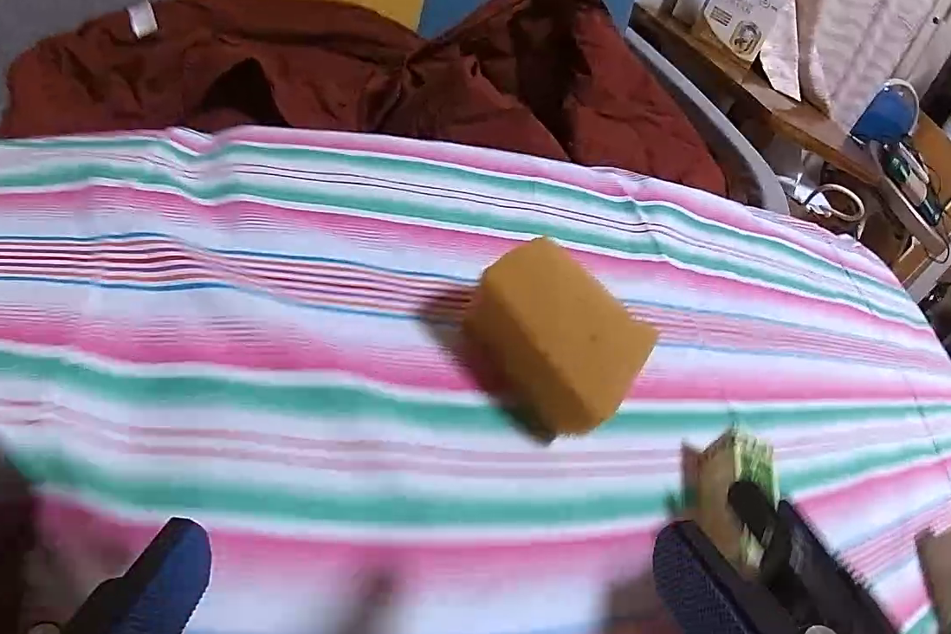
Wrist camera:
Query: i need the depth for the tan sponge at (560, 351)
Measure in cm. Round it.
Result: 21 centimetres
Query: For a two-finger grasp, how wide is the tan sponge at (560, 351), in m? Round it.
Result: 0.08 metres
